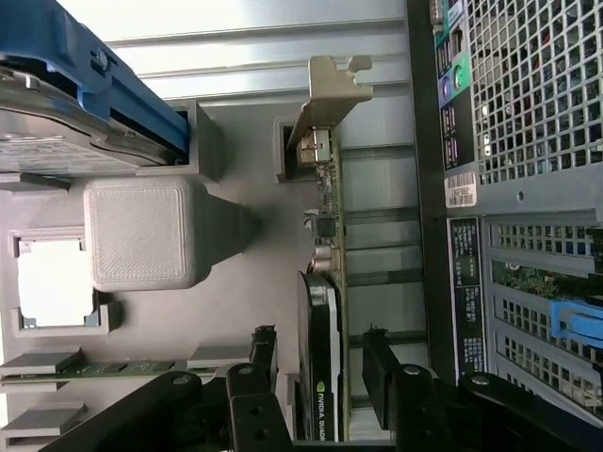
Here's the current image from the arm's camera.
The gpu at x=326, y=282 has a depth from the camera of 16.3 cm.
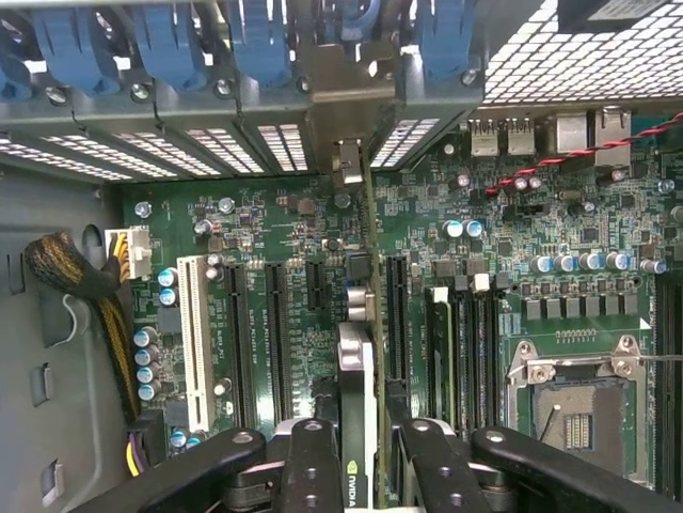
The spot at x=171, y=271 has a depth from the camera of 20.6 cm.
